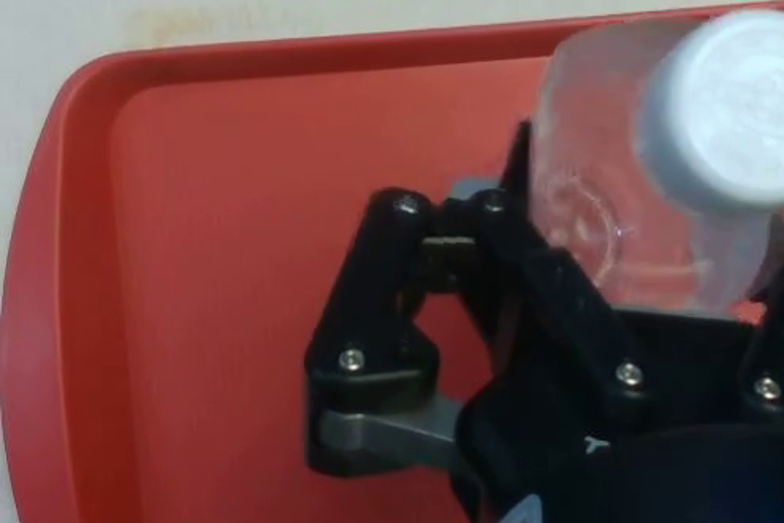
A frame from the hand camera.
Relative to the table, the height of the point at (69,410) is 2.5 centimetres.
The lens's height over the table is 37.6 centimetres.
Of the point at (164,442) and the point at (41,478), the point at (41,478) is higher.
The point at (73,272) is 2.0 centimetres above the table.
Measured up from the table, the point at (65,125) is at 1.9 centimetres.
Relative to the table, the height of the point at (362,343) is 21.2 centimetres.
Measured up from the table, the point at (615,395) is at 23.5 centimetres.
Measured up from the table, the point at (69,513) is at 2.5 centimetres.
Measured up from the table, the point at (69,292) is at 2.2 centimetres.
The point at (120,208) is 0.0 centimetres above the table.
